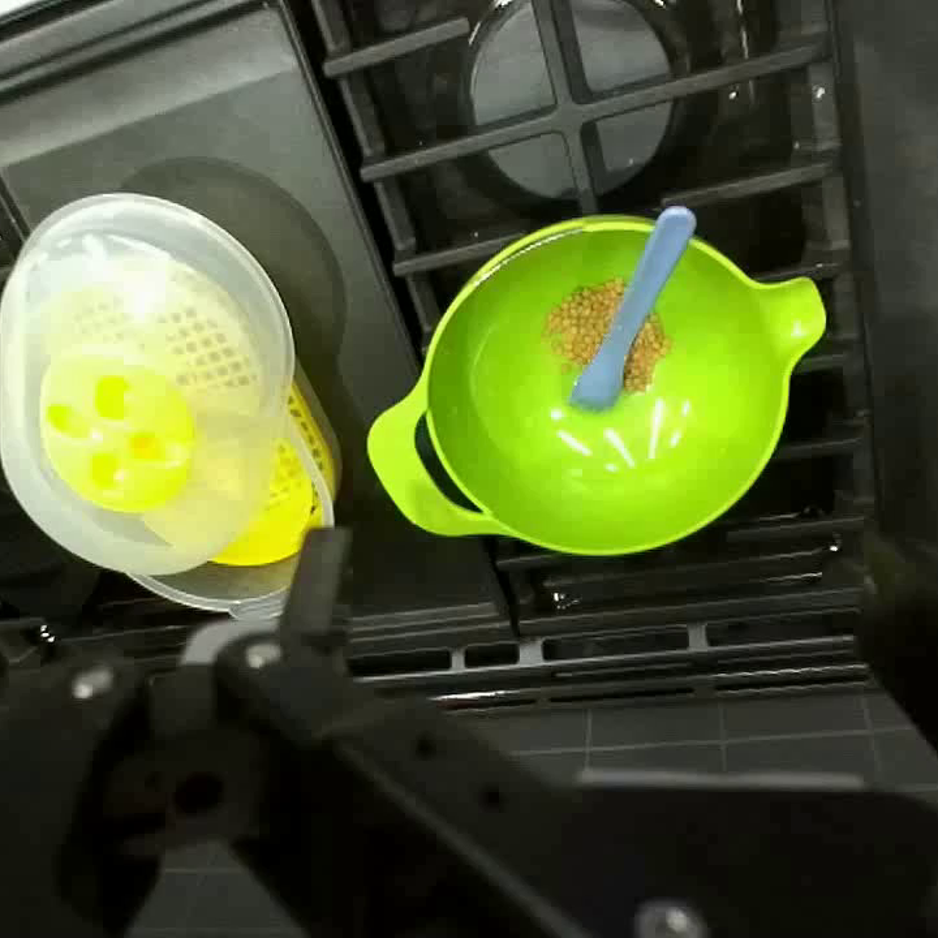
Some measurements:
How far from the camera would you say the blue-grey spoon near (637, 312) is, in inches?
19.3 in
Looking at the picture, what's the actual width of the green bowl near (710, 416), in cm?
18.4 cm
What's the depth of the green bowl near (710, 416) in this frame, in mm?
522 mm
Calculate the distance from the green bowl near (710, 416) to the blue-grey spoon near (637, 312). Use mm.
77 mm
